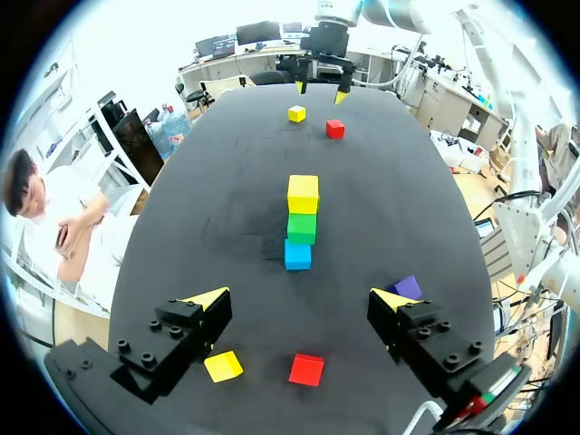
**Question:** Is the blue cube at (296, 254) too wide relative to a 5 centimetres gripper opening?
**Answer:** no

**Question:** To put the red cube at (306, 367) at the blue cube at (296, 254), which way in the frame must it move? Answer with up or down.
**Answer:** up

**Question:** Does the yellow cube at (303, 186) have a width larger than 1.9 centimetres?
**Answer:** yes

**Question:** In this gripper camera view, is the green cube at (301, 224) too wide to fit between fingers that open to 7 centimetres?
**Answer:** no

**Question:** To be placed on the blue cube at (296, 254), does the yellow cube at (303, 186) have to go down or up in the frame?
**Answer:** down

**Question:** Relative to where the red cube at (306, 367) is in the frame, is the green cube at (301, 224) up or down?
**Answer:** up

